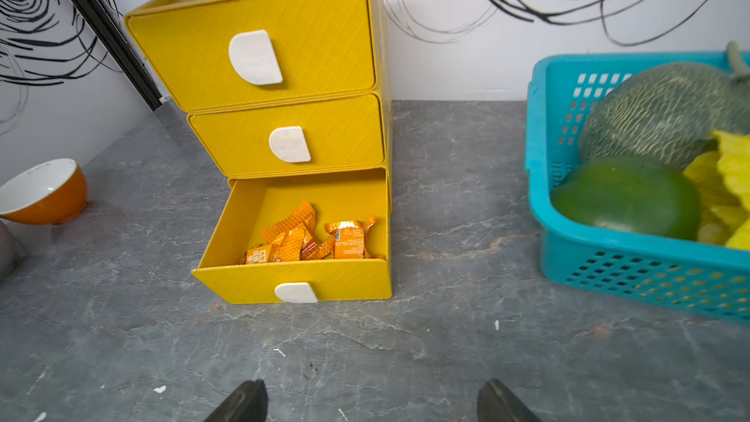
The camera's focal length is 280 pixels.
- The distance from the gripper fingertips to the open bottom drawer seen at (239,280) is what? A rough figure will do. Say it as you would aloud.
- twenty-one centimetres
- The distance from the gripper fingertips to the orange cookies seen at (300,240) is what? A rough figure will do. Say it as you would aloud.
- twenty-four centimetres
